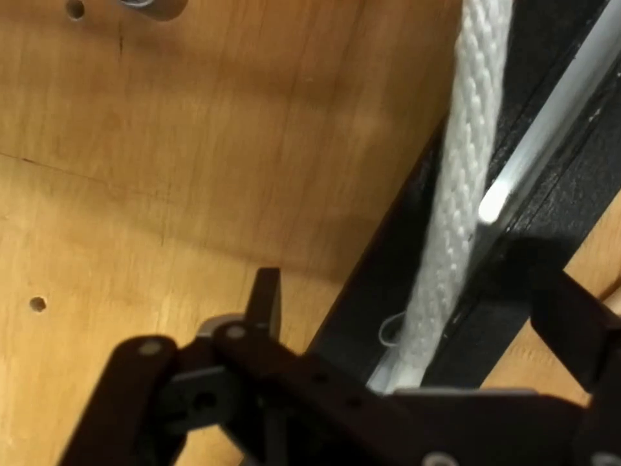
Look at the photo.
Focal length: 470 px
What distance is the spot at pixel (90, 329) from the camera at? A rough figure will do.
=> 28 cm
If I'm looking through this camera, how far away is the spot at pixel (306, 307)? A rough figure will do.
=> 26 cm
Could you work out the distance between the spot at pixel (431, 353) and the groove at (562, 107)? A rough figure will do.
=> 10 cm
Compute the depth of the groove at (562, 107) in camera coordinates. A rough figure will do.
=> 17 cm
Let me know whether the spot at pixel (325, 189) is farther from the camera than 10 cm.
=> Yes
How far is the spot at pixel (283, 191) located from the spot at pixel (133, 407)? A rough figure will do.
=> 16 cm
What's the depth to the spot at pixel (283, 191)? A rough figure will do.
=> 24 cm
